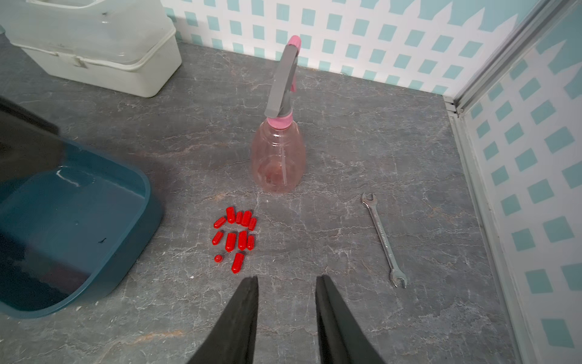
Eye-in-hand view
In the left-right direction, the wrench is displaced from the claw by 15 cm right.
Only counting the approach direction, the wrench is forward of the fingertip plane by 14 cm.
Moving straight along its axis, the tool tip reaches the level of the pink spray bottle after 19 cm.
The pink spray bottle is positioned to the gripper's left.
